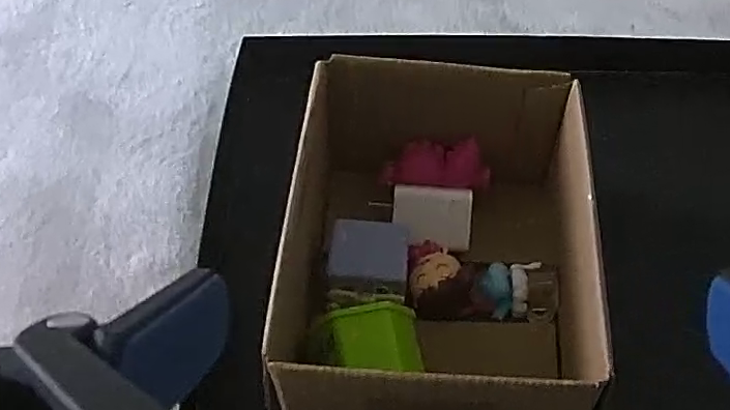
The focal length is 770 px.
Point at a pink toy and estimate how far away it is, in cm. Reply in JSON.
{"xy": [436, 163], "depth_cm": 45.3}
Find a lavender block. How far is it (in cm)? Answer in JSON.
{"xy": [369, 253], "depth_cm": 39.7}
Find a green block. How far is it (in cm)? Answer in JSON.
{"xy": [372, 335], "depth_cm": 35.1}
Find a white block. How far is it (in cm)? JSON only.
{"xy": [436, 214], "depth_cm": 42.9}
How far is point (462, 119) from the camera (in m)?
0.456
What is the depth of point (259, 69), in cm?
54.2
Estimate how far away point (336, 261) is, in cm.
39.1
